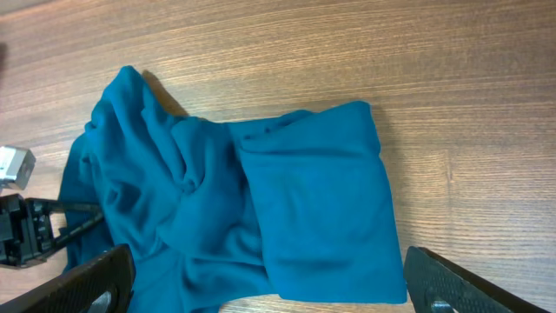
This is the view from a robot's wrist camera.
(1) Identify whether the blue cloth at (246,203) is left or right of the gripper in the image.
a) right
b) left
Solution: b)
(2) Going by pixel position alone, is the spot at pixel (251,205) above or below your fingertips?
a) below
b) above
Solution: b)
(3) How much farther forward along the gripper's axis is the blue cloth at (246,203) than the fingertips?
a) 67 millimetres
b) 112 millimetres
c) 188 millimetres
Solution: c)
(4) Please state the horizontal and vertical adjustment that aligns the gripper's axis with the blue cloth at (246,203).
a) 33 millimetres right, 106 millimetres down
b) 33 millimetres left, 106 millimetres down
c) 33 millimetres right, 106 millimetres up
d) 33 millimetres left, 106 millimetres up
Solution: b)
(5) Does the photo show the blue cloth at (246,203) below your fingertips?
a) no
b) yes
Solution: a)
